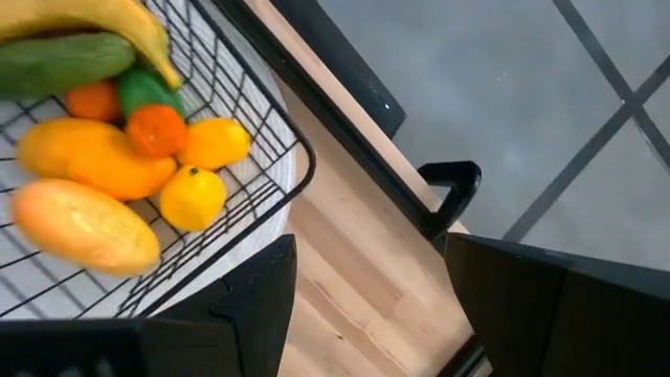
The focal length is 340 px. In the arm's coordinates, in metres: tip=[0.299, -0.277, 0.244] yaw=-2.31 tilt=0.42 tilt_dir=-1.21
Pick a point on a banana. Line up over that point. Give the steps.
Banana: at (99, 24)
Where the gripper would land: (304, 210)
Offset right in the image: about -0.167 m
Offset up in the image: about 0.151 m
Image right, in the arm's axes = (cos(yaw), sin(yaw)) = (cos(-2.31), sin(-2.31)) = (-0.674, -0.739)
Image up, in the arm's axes = (-sin(yaw), cos(yaw)) = (0.739, -0.674)
Move = offset right * image right + offset up * image up = -0.167 * (-0.674, -0.739) + 0.151 * (0.739, -0.674) = (0.224, 0.022) m
New position = tip + move = (0.299, -0.277) + (0.224, 0.022) = (0.523, -0.255) m
Length of the move = sqrt(0.224^2 + 0.022^2) = 0.225 m
Lined up before the move (within 0.02 m)? 0.225 >= 0.02, so no
